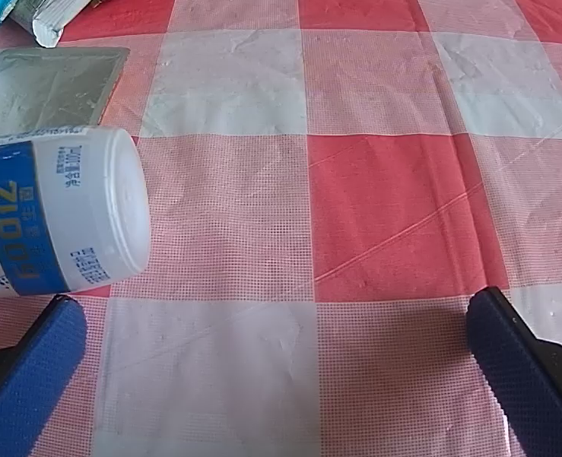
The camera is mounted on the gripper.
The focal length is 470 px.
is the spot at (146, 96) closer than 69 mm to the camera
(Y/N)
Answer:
N.
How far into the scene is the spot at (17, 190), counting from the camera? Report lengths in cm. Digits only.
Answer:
9.0
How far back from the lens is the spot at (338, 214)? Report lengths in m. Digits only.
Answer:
0.135
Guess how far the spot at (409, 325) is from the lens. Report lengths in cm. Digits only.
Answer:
11.9
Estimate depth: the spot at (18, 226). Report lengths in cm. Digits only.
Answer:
9.0
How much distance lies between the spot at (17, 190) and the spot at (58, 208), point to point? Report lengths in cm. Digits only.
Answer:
1.1
